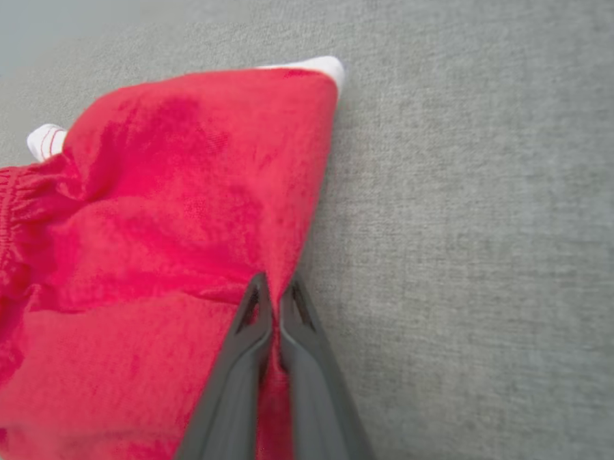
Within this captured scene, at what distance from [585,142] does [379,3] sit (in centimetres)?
10.1

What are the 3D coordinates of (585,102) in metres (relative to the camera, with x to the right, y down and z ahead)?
(0.080, -0.037, 0.105)

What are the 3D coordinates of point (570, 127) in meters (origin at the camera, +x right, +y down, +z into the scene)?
(0.075, -0.029, 0.104)

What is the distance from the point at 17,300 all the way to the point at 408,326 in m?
0.146

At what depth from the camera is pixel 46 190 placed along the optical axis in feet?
0.419

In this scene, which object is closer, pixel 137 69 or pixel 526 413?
pixel 526 413

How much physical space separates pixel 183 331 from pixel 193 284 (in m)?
0.018

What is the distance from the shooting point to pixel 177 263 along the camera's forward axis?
0.111 metres

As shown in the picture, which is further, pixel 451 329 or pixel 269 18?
pixel 269 18

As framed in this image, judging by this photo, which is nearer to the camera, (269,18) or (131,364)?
(131,364)

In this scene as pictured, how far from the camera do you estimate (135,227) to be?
0.117m

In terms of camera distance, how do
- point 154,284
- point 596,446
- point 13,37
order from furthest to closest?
point 13,37, point 154,284, point 596,446

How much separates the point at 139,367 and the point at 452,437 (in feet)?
0.288

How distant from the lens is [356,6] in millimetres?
157

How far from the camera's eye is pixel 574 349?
85mm

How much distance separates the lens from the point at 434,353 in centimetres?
9.5

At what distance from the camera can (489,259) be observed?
0.099 meters

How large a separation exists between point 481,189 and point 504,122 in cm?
2.3

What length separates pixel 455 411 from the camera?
3.49 inches

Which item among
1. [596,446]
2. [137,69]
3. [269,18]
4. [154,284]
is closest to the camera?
[596,446]

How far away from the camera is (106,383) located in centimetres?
9.2

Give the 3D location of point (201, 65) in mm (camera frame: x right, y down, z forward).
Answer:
(-59, -91, 187)

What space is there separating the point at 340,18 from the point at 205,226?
0.116 m
